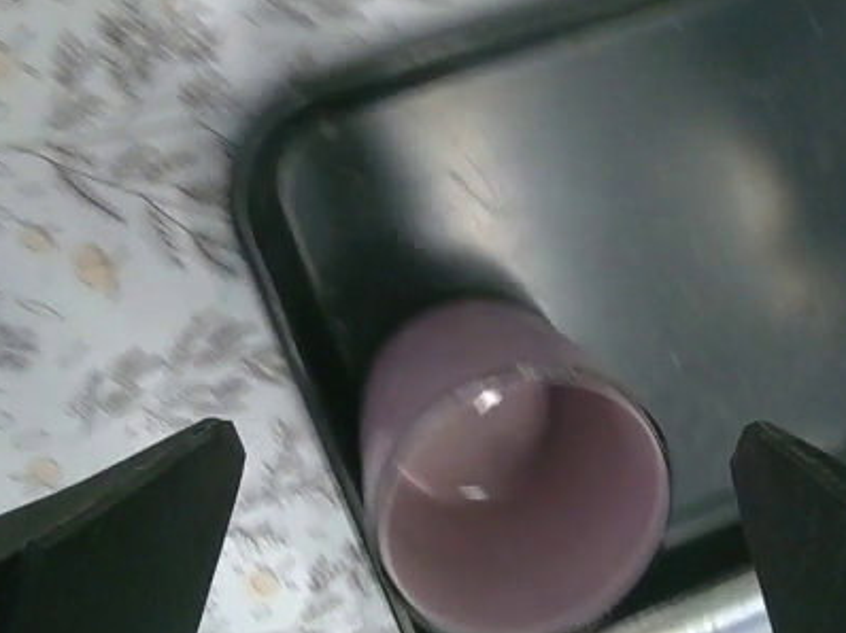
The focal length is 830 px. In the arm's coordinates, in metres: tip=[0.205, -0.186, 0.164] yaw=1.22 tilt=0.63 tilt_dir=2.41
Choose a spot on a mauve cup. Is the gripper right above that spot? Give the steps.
Mauve cup: pixel (515, 476)
Going straight down, the gripper lands at: (376, 256)
Error right in the image: about 0.049 m
Error up in the image: about -0.087 m
Image right, in the arm's axes = (cos(yaw), sin(yaw)) = (cos(1.22), sin(1.22)) = (0.344, 0.939)
Image up, in the arm's axes = (-sin(yaw), cos(yaw)) = (-0.939, 0.344)
Move = error right * image right + error up * image up = 0.049 * (0.344, 0.939) + (-0.087) * (-0.939, 0.344) = (0.099, 0.016) m
Target = tip + move = (0.205, -0.186) + (0.099, 0.016) = (0.304, -0.170) m
Distance to move = sqrt(0.099^2 + 0.016^2) = 0.100 m
Lined up (within 0.02 m)? 0.100 >= 0.02, so no
